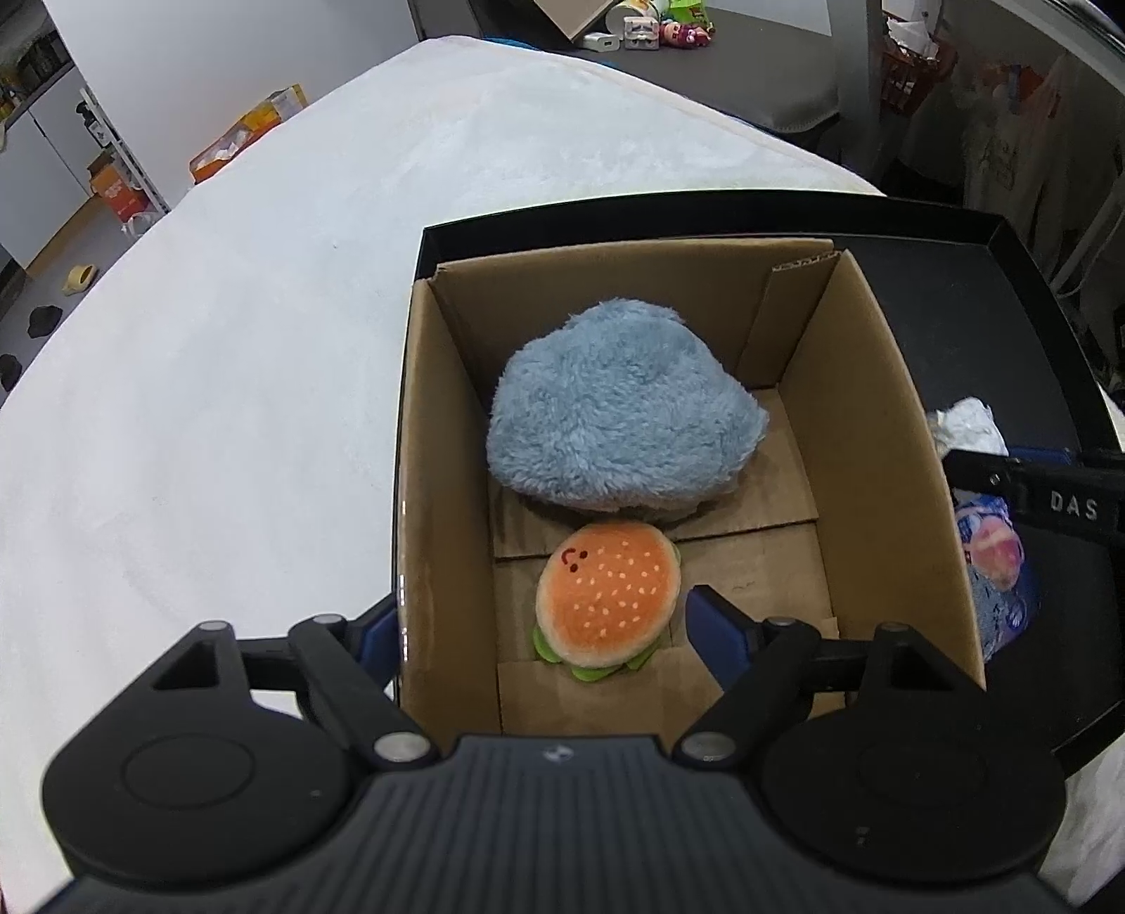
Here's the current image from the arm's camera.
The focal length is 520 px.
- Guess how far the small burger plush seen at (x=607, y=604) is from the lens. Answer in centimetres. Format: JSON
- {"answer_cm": 17.9}
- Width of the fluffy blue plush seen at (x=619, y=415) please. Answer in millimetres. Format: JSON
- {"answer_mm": 100}
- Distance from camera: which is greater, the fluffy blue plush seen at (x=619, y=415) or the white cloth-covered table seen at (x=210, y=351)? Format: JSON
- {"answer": "white cloth-covered table"}
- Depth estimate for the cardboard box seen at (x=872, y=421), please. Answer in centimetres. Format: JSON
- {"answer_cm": 15.4}
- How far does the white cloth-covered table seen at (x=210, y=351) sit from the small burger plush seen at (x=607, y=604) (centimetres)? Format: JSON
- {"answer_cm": 33.1}
